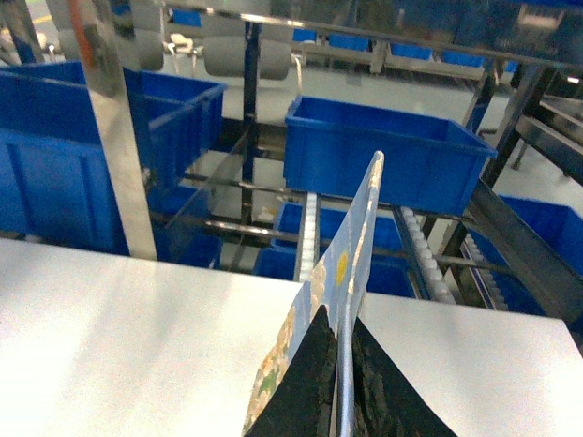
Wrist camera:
<question>From where the camera stands, is the spot at (171, 229) or the spot at (139, 310) closer?</question>
<answer>spot at (139, 310)</answer>
<question>does the table located at (118, 335) exceed 62 centimeters in distance from the camera
Return a boolean.</question>
<answer>false</answer>
<question>Which has the larger depth value, the spot at (480, 340) or the spot at (41, 410)?</question>
<answer>spot at (480, 340)</answer>
